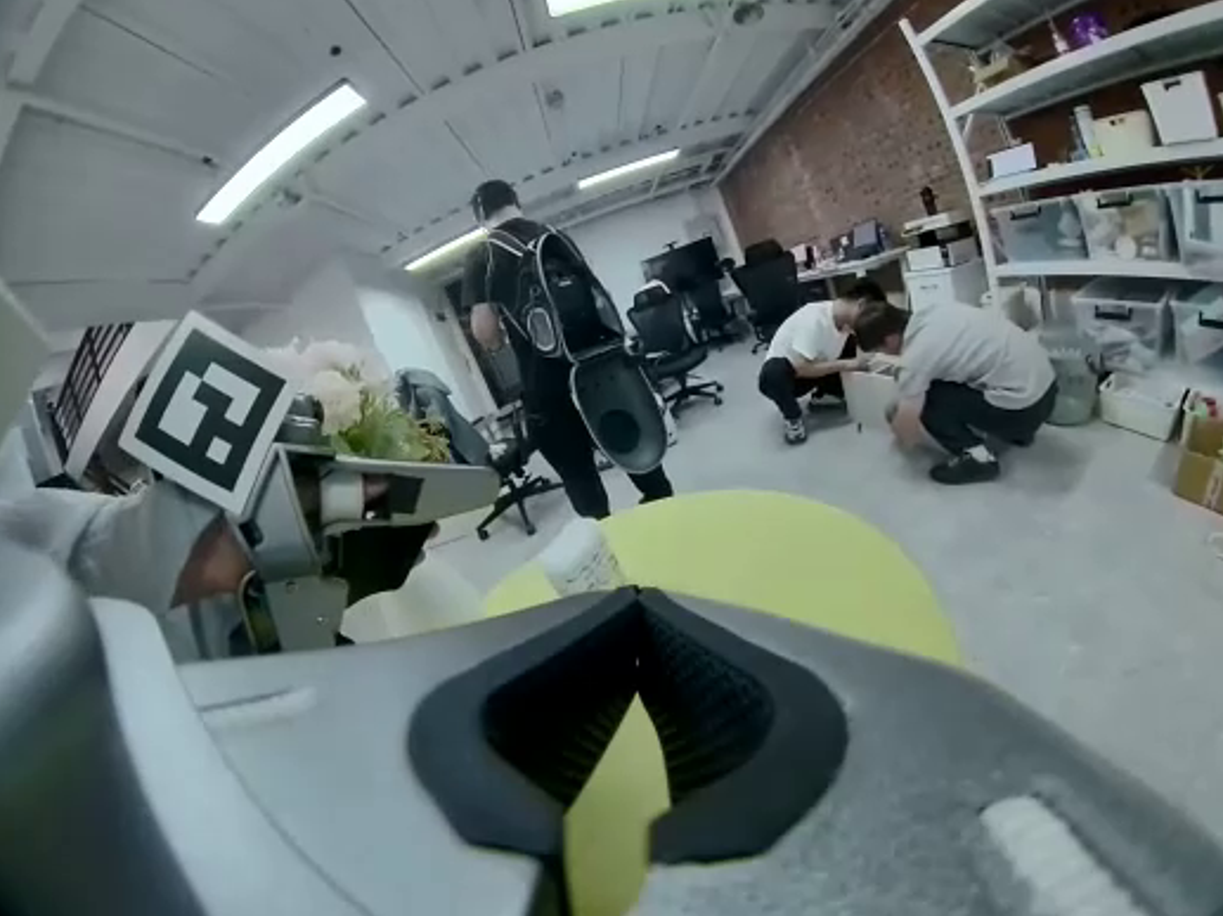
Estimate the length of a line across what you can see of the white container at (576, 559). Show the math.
True size ≈ 6.9 cm
Edge pixels: (545, 576), (610, 547)
Apparent size = √((610 − 545)² + (576 − 547)²) = 71 px
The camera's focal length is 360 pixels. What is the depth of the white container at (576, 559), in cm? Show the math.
Depth = focal length × true size / apparent size = 360 × 6.9 / 71 = 35.0 cm
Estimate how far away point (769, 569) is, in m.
0.32
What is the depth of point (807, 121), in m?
2.82
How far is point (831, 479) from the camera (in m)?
1.47
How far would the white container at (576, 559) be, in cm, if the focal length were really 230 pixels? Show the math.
Depth = focal length × true size / apparent size = 230 × 6.9 / 71 = 22.4 cm
